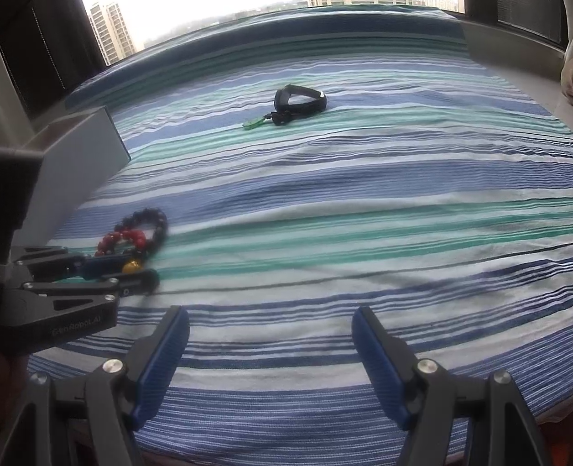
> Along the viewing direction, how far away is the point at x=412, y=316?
15.7 cm
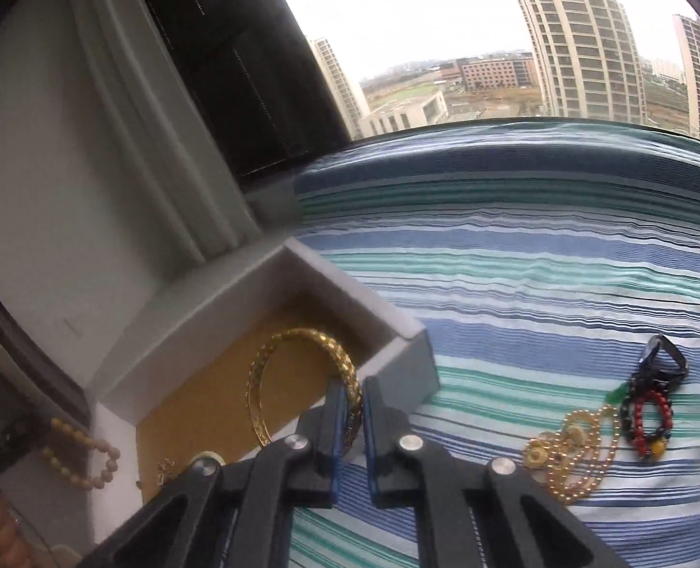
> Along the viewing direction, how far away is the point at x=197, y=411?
39.2 cm
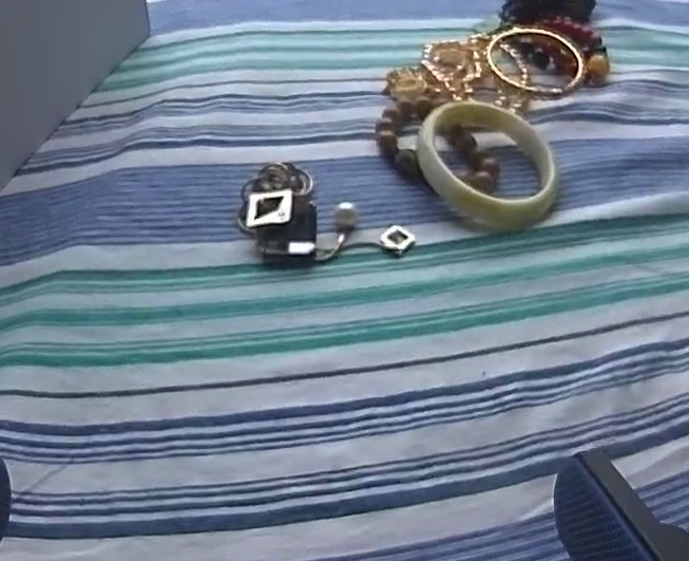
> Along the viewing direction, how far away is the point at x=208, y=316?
27.0 cm
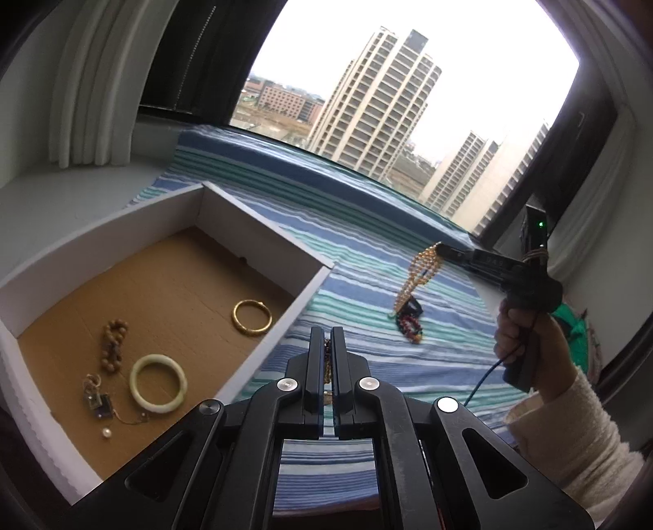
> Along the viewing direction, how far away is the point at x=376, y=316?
53.8 cm
